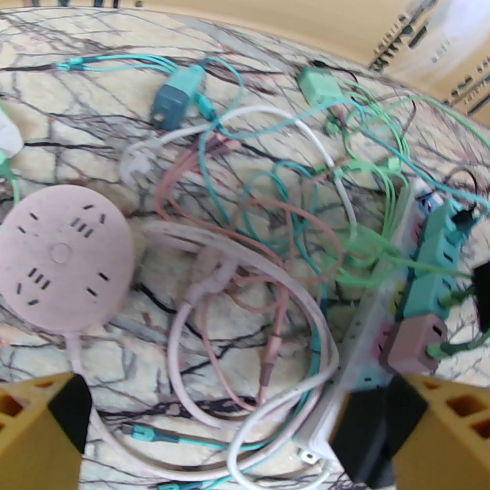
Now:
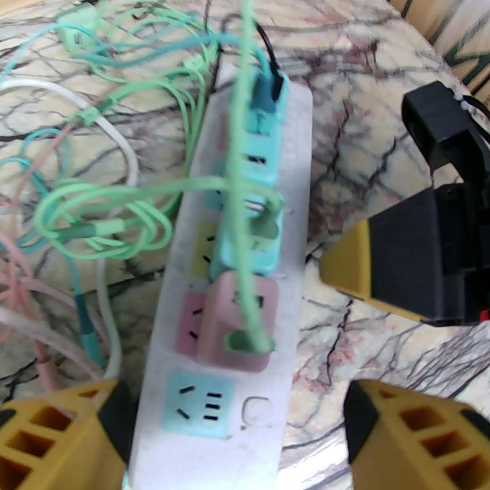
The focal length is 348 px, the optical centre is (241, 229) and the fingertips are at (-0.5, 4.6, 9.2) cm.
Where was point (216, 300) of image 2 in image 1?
[421, 327]
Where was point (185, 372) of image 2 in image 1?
[370, 368]
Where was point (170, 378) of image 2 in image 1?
[362, 369]
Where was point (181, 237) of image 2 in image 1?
[387, 286]
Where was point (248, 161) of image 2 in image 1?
[444, 257]
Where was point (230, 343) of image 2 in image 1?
[430, 351]
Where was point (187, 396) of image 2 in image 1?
[367, 383]
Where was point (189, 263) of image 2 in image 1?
[388, 303]
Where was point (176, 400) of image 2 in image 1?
[361, 385]
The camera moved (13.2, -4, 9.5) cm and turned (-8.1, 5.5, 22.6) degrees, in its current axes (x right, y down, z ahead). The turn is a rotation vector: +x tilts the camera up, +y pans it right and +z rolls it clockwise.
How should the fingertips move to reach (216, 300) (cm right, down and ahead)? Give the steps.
In image 1: (421, 327)
Lens distortion: too large to triangulate
Estimated depth ≈ 14.9 cm
Right of the camera = (x - centre x) · depth / focal length = (216 - 241) · 14.9 / 348 = -1.1 cm
Down from the camera = (y - centre y) · depth / focal length = (300 - 229) · 14.9 / 348 = 3.0 cm
Offset = (right, down, depth) - fingertips = (-1.1, 3.0, 14.9) - (-0.5, 4.6, 9.2) = (-0.6, -1.6, 5.7) cm
Between the fingers? no
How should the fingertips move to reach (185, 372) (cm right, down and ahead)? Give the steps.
In image 1: (370, 368)
Lens distortion: too large to triangulate
Estimated depth ≈ 16.0 cm
Right of the camera ≈ -2.8 cm
Down from the camera ≈ 7.1 cm
Offset = (right, down, depth) - fingertips = (-2.8, 7.1, 16.0) - (-0.5, 4.6, 9.2) = (-2.3, 2.5, 6.8) cm
Between the fingers? no
